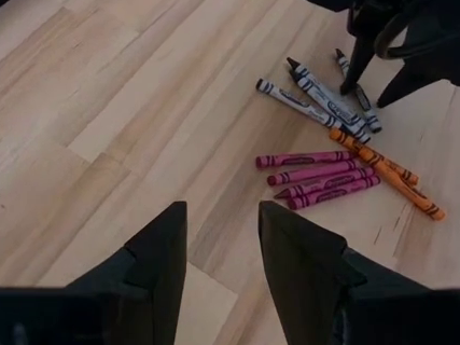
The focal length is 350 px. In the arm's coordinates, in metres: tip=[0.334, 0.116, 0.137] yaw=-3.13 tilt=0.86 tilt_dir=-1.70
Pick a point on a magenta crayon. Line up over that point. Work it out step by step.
Magenta crayon: pixel (332, 181)
Spot straight below the gripper: (179, 288)
Error right in the image ≈ 0.118 m
Error up in the image ≈ 0.081 m
Image right, in the arm's axes = (cos(yaw), sin(yaw)) = (cos(-3.13), sin(-3.13)) = (-1.000, -0.012)
Image up, in the arm's axes = (-sin(yaw), cos(yaw)) = (0.012, -1.000)
Move = error right × image right + error up × image up = 0.118 × (-1.000, -0.012) + 0.081 × (0.012, -1.000) = (-0.117, -0.082) m
Target = tip + move = (0.334, 0.116) + (-0.117, -0.082) = (0.217, 0.034) m
Distance to move = √((-0.117)² + (-0.082)²) = 0.143 m
Lined up before the move (within 0.02 m)? 0.143 ≥ 0.02, so no
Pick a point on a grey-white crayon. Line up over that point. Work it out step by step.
Grey-white crayon: pixel (267, 87)
Spot straight below the gripper: (179, 288)
Error right in the image ≈ 0.072 m
Error up in the image ≈ 0.166 m
Image right, in the arm's axes = (cos(yaw), sin(yaw)) = (cos(-3.13), sin(-3.13)) = (-1.000, -0.012)
Image up, in the arm's axes = (-sin(yaw), cos(yaw)) = (0.012, -1.000)
Move = error right × image right + error up × image up = 0.072 × (-1.000, -0.012) + 0.166 × (0.012, -1.000) = (-0.070, -0.167) m
Target = tip + move = (0.334, 0.116) + (-0.070, -0.167) = (0.264, -0.051) m
Distance to move = √((-0.070)² + (-0.167)²) = 0.181 m
Lined up before the move (within 0.02 m)? 0.181 ≥ 0.02, so no
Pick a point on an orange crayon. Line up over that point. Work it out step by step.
Orange crayon: pixel (339, 136)
Spot straight below the gripper: (179, 288)
Error right in the image ≈ 0.132 m
Error up in the image ≈ 0.123 m
Image right, in the arm's axes = (cos(yaw), sin(yaw)) = (cos(-3.13), sin(-3.13)) = (-1.000, -0.012)
Image up, in the arm's axes = (-sin(yaw), cos(yaw)) = (0.012, -1.000)
Move = error right × image right + error up × image up = 0.132 × (-1.000, -0.012) + 0.123 × (0.012, -1.000) = (-0.131, -0.125) m
Target = tip + move = (0.334, 0.116) + (-0.131, -0.125) = (0.203, -0.009) m
Distance to move = √((-0.131)² + (-0.125)²) = 0.181 m
Lined up before the move (within 0.02 m)? 0.181 ≥ 0.02, so no
